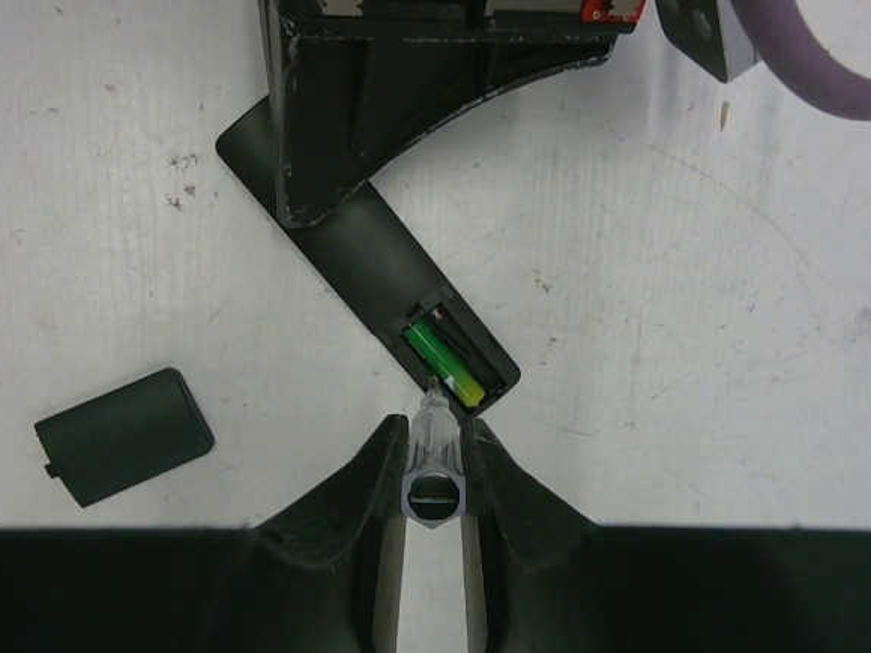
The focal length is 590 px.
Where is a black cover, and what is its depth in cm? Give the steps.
Position in the image: (144, 428)
Edges: (48, 471), (196, 405)
Apparent size = sqrt((196 - 48)^2 + (471 - 405)^2) = 162 px
Real size: about 6.1 cm
Depth = focal length * real size / apparent size = 590 * 6.1 / 162 = 22.2 cm
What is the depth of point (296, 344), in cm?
24.3
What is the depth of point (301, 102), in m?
0.168
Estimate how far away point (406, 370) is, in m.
0.246
